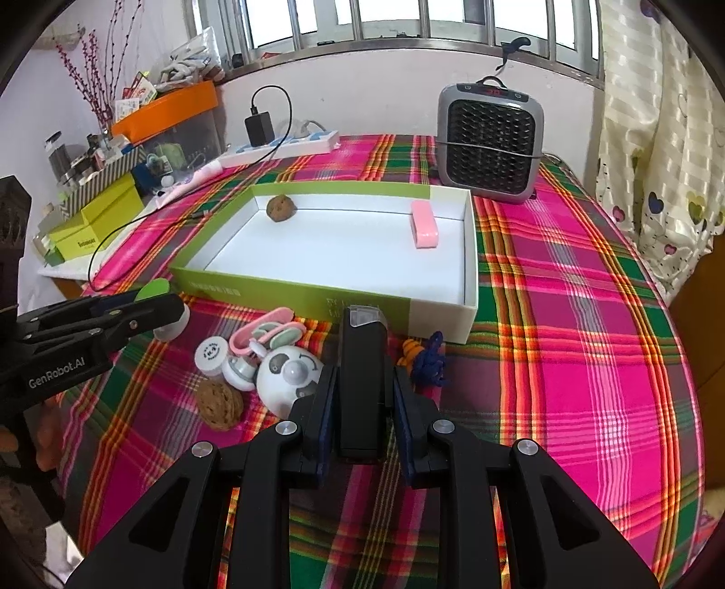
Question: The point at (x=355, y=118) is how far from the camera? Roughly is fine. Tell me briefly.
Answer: Roughly 52 centimeters.

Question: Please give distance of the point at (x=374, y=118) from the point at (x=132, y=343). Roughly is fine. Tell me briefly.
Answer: It's about 60 centimeters.

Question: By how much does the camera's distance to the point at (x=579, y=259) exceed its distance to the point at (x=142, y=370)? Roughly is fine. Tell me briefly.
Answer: The point at (x=579, y=259) is farther by 3 centimeters.

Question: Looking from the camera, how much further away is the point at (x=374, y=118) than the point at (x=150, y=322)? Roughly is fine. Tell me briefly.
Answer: Estimated 39 centimeters.

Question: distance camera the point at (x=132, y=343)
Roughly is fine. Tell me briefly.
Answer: Its depth is about 19 centimeters.

